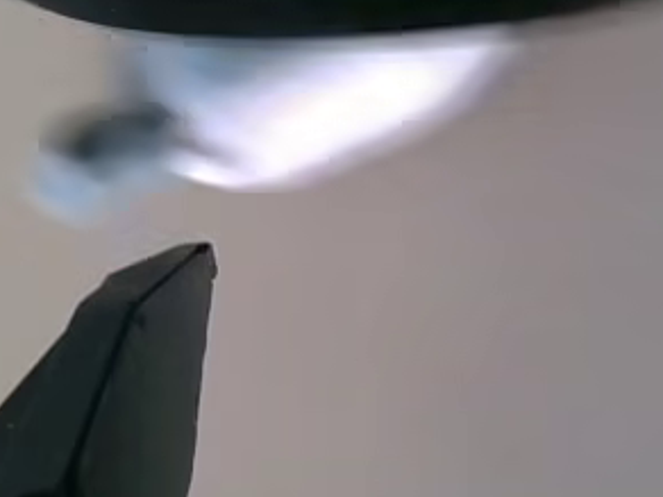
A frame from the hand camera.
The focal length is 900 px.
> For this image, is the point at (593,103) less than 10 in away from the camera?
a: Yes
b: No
a
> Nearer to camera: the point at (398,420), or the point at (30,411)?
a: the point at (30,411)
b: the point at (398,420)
a
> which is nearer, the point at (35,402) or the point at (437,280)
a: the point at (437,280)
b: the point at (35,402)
b
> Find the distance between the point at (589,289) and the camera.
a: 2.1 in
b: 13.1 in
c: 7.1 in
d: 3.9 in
c
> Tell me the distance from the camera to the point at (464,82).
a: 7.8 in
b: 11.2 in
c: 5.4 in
a
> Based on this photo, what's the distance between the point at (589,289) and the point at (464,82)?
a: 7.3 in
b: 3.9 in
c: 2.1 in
c
